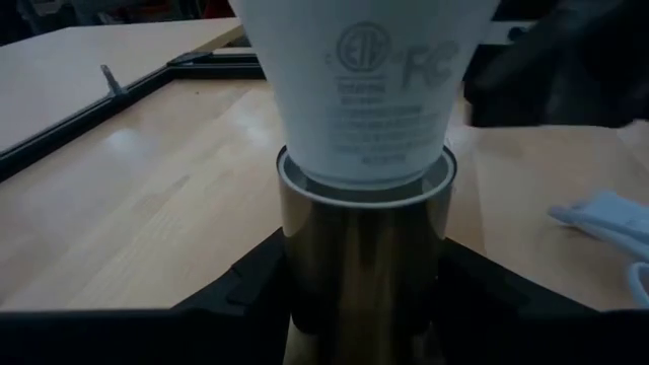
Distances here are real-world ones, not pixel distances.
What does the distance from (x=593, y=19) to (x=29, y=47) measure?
1261 millimetres

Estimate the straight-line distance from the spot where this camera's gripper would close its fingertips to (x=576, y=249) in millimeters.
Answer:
179

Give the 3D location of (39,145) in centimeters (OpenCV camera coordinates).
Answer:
(-33.5, -4.6, 37.8)

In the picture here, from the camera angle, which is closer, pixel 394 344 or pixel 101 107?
pixel 394 344

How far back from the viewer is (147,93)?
1.685 feet

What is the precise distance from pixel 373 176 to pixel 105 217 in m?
0.295

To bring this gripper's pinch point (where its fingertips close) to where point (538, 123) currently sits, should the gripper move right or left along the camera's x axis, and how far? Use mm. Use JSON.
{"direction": "right", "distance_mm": 58}

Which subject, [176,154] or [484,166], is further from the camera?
[176,154]

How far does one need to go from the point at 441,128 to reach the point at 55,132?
487 mm

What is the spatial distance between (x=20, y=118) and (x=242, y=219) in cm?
44.1

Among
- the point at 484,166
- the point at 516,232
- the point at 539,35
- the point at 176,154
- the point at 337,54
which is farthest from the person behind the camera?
the point at 176,154

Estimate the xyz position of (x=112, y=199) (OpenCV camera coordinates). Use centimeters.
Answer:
(-19.8, 1.3, 30.0)

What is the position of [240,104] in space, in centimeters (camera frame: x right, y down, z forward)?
(-11.7, -10.9, 44.7)

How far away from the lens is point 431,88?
0.183ft

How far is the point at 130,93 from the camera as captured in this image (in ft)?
1.590

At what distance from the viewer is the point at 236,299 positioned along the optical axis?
0.201 feet

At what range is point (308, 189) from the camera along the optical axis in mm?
67

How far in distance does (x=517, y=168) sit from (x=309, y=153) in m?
0.272

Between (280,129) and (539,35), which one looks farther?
(280,129)

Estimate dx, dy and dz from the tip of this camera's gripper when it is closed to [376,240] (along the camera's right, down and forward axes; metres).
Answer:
(0.000, -0.008, -0.043)

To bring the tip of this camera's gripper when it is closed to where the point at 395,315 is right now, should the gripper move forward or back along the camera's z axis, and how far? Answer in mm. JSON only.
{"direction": "back", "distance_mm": 32}

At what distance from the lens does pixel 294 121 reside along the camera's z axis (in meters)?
0.062

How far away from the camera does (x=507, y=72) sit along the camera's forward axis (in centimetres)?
8.9

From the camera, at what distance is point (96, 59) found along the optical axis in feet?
2.354

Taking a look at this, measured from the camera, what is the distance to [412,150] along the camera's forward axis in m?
0.062

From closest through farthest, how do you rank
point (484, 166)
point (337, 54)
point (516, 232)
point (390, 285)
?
1. point (337, 54)
2. point (390, 285)
3. point (516, 232)
4. point (484, 166)

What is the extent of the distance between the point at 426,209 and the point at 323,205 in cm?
2.1
